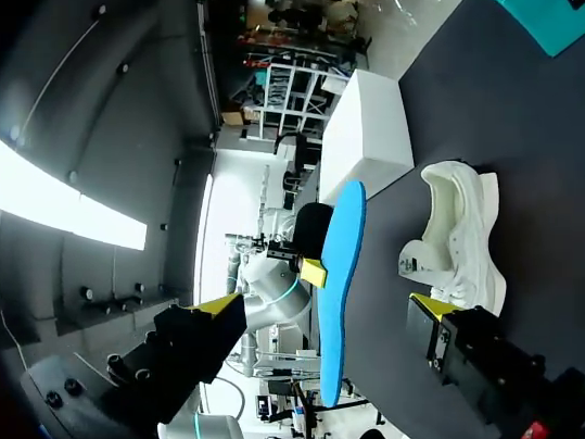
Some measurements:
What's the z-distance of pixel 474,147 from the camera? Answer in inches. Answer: Close to 11.3 inches.
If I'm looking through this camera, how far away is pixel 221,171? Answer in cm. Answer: Approximately 501.8 centimetres.
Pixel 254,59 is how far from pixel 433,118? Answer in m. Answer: roughly 3.288 metres
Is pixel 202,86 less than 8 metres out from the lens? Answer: Yes
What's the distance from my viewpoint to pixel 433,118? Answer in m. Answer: Close to 0.400 metres.
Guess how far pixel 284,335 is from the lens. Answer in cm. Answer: Roughly 423.9 centimetres from the viewpoint.
